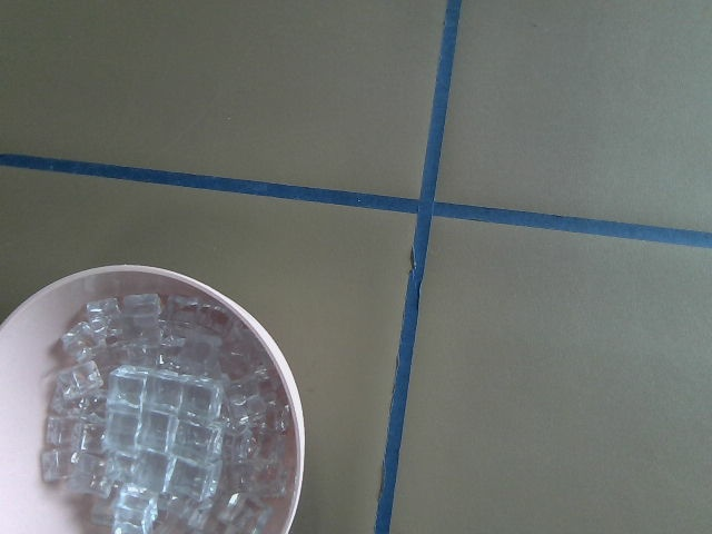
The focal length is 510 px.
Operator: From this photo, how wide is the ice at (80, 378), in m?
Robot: around 0.026 m
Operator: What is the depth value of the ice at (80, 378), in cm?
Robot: around 33.6 cm
